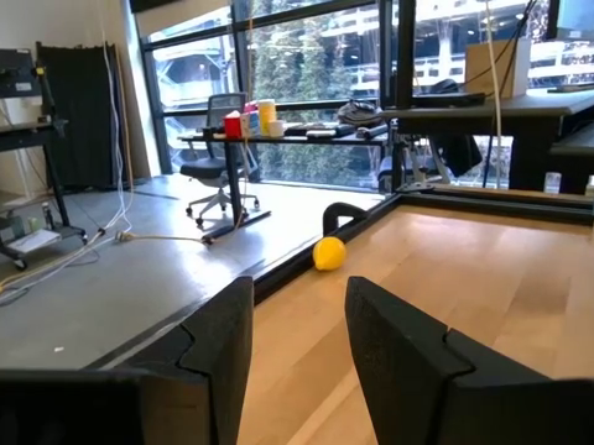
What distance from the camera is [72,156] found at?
3.68 meters

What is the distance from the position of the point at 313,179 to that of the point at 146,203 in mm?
1521

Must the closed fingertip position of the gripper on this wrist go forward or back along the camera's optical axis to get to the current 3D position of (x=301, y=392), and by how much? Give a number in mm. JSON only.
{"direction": "forward", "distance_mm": 214}

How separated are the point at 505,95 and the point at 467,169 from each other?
4.969 feet

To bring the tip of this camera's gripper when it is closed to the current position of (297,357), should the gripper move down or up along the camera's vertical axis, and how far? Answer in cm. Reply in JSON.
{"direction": "down", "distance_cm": 10.3}

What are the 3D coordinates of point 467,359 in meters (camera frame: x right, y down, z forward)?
(0.027, 0.022, 0.065)

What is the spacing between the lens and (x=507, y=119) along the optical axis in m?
0.92

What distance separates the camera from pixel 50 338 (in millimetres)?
1627

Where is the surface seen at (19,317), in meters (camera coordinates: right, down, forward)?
(-1.330, 0.454, 1.801)

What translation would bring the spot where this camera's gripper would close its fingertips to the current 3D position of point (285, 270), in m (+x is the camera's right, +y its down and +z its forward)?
(-0.017, 0.040, 0.396)

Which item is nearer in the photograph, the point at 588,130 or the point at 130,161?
the point at 588,130

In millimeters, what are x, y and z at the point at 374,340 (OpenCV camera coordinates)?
(16, 25, 85)

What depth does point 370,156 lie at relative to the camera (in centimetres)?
339.6

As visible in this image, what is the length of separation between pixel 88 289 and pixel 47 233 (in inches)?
32.90

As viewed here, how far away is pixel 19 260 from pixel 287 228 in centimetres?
172.1

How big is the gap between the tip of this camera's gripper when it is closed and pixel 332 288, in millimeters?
383

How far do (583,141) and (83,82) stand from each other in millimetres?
3909

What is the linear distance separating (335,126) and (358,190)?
1490 mm

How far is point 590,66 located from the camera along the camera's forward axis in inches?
106.82

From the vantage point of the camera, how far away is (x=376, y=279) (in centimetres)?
50.2

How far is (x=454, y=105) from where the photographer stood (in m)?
1.06

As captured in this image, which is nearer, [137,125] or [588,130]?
[588,130]

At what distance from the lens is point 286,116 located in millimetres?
3668

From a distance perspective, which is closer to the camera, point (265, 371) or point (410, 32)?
point (265, 371)

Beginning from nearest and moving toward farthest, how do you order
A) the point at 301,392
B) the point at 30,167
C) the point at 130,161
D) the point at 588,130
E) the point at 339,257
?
the point at 301,392 → the point at 339,257 → the point at 588,130 → the point at 30,167 → the point at 130,161

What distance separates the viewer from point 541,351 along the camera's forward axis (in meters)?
0.37

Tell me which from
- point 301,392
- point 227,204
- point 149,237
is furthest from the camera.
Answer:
point 227,204
